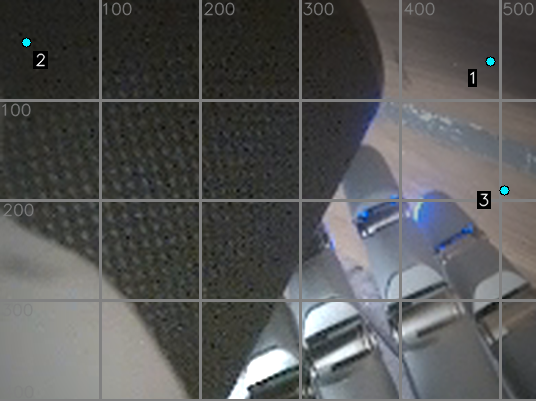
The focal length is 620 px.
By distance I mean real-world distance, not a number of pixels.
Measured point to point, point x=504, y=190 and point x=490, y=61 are 79 millimetres apart.
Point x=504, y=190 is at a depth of 290 millimetres.
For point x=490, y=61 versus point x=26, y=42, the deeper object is point x=490, y=61.
